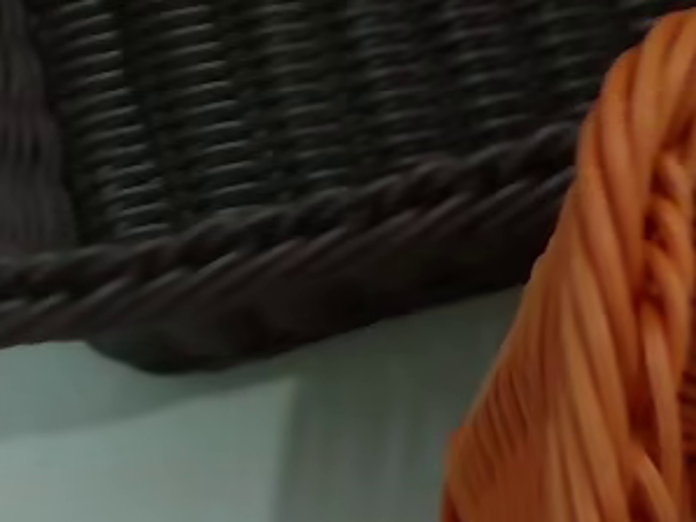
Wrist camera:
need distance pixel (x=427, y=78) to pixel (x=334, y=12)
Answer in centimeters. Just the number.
3.2
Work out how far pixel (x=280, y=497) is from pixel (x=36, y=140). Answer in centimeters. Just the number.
11.0
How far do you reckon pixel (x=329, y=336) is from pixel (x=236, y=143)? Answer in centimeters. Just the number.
5.7
